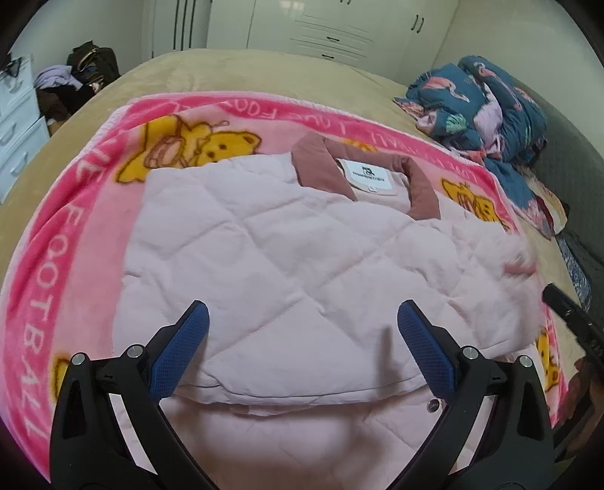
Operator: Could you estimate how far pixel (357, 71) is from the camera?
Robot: Approximately 1109 mm.
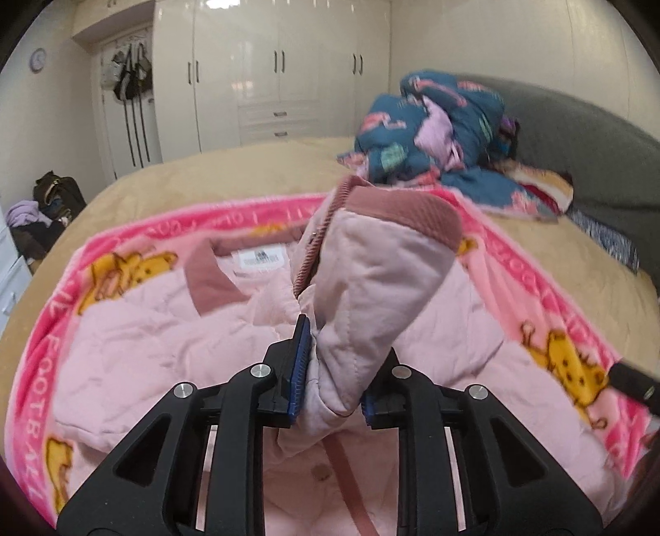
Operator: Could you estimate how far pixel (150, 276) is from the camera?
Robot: Approximately 370 mm.
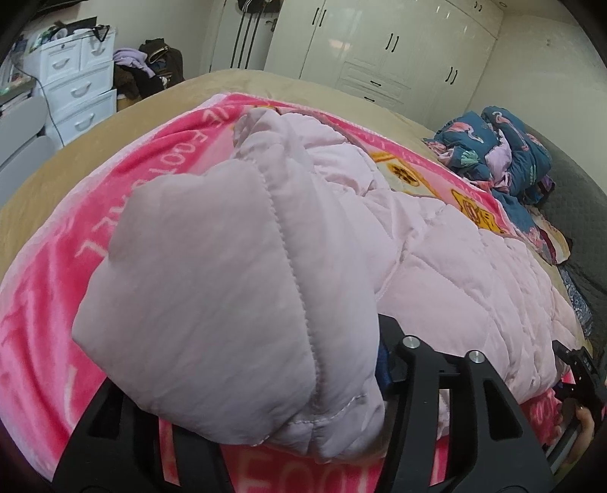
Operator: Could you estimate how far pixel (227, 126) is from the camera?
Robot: Approximately 423 mm.
